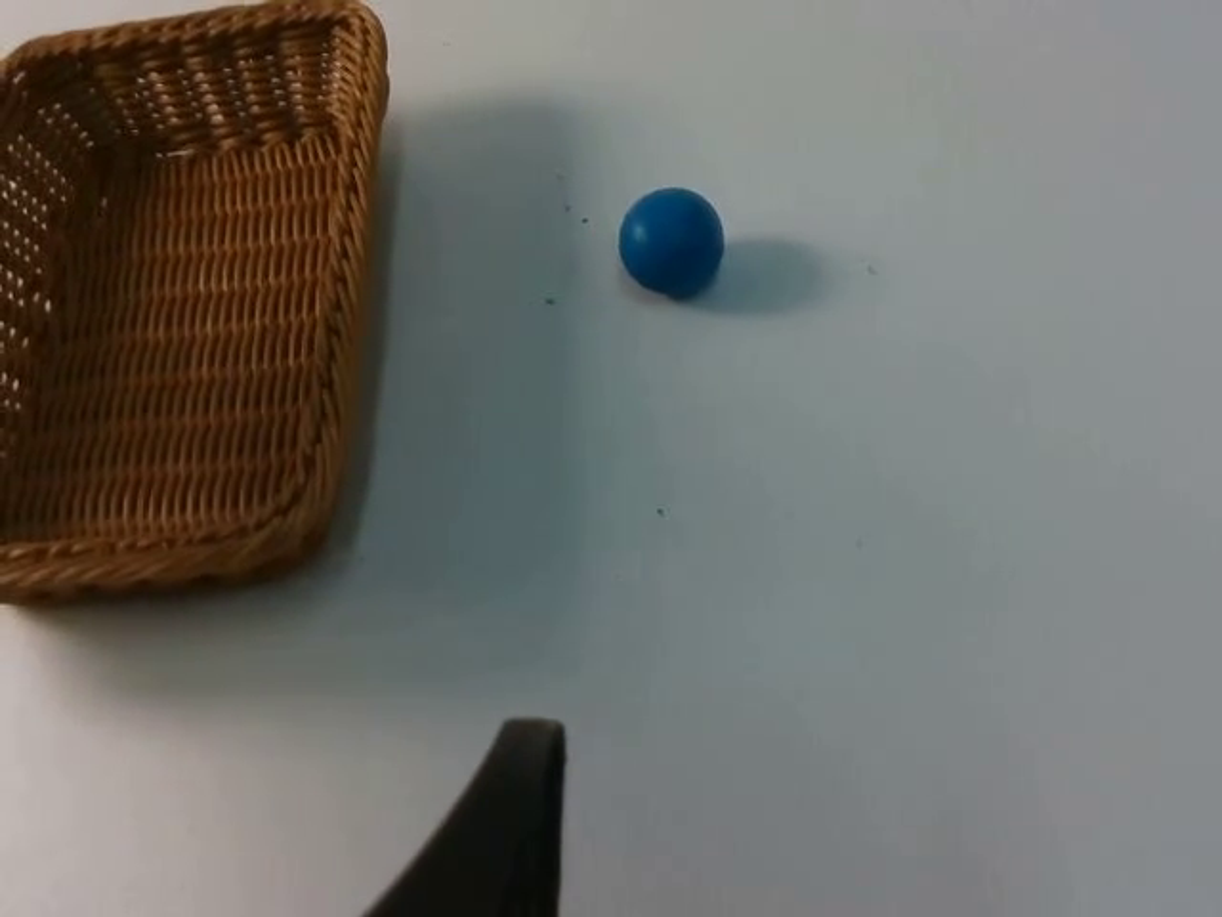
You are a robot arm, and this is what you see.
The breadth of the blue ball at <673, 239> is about 4 cm.
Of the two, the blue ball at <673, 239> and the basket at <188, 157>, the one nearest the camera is the blue ball.
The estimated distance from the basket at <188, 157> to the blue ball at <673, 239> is 26 cm.
